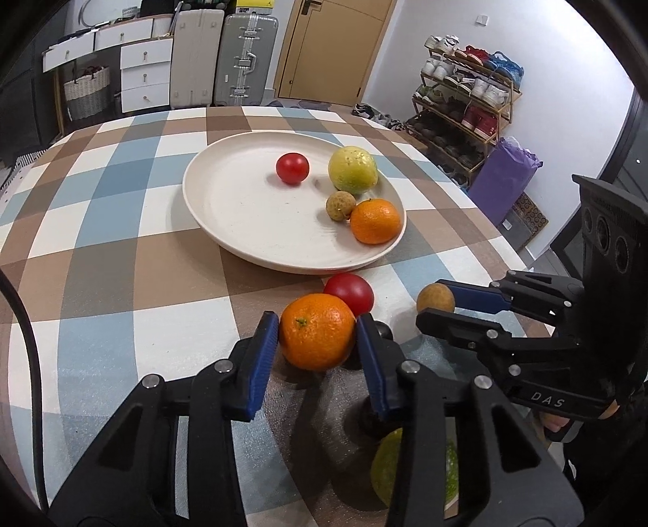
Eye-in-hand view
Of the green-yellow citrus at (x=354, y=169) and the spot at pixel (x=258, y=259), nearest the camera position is the spot at pixel (x=258, y=259).
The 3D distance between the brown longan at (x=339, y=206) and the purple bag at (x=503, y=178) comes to 55.9 in.
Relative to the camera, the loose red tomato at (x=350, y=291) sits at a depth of 5.7 in.
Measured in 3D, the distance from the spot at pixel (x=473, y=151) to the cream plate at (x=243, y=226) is 67.5 in.
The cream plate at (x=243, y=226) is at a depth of 7.5 in.
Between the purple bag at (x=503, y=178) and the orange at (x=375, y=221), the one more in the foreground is the orange.
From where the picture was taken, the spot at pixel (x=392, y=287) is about 7.5 in away.
